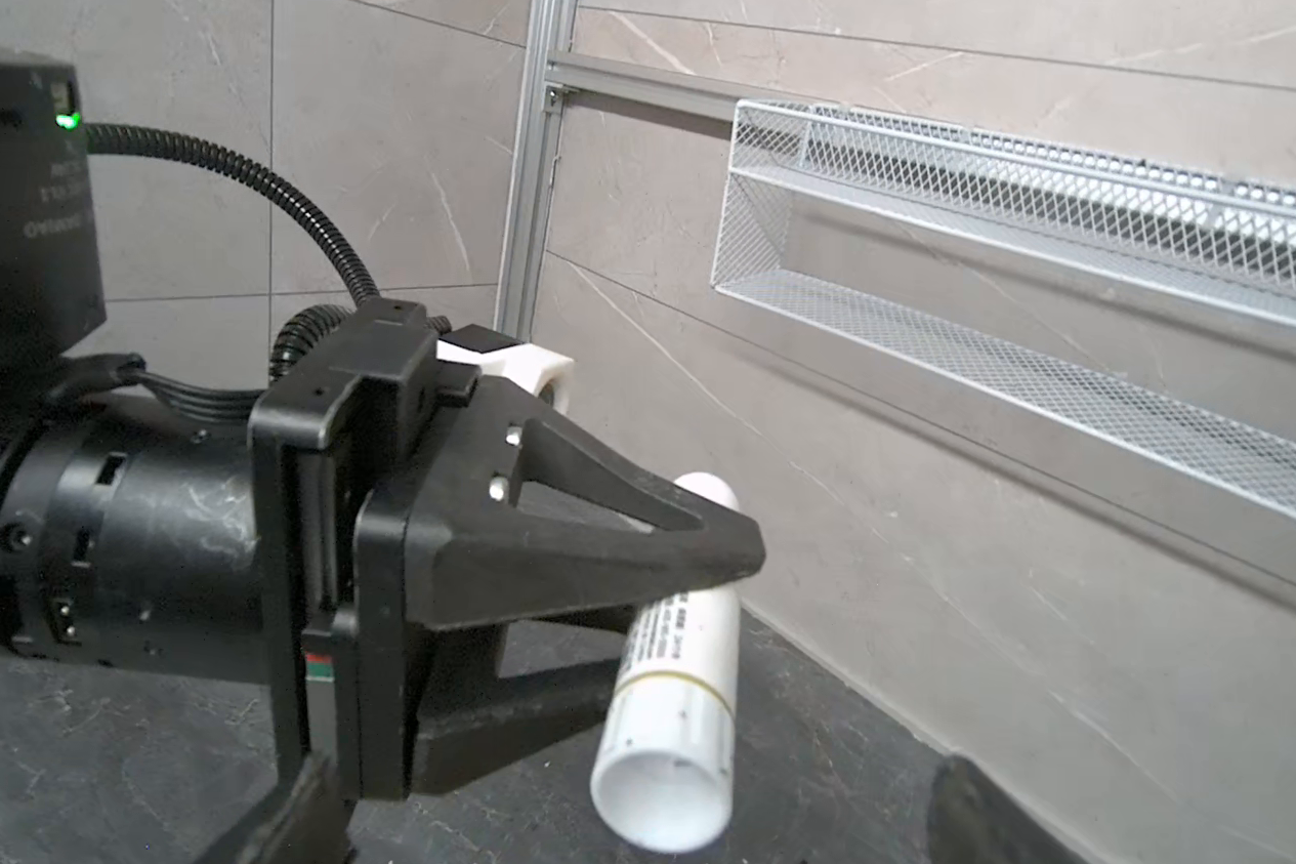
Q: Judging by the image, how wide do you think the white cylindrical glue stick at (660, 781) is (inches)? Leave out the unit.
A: 0.9
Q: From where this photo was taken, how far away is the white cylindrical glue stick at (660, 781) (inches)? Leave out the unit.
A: 4.7
